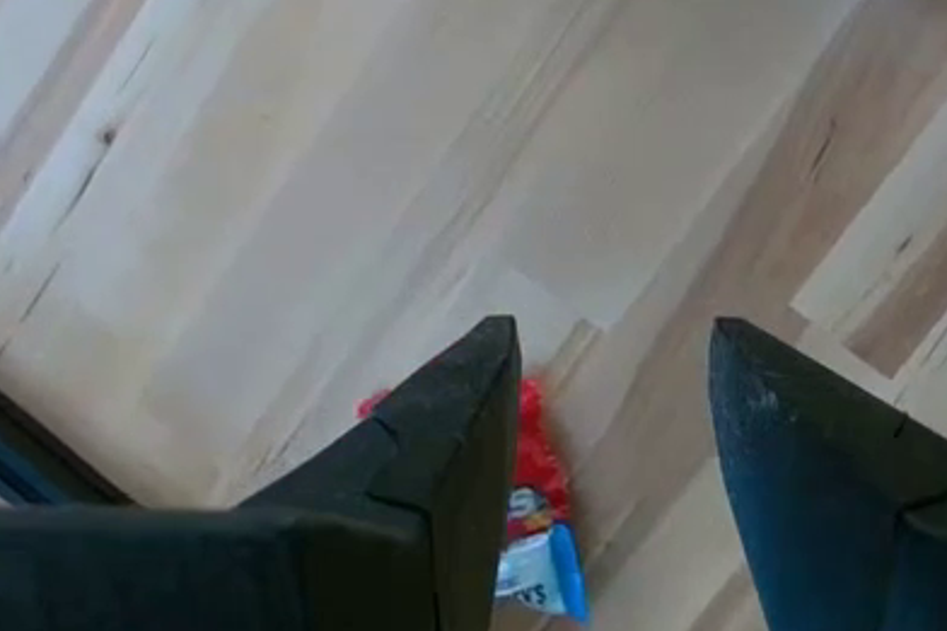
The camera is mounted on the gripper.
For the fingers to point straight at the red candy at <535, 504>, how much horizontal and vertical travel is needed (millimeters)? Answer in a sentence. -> The offset is 16 mm to the left and 134 mm down.
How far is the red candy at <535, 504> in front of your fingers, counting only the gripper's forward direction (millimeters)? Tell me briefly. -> Approximately 130 mm.
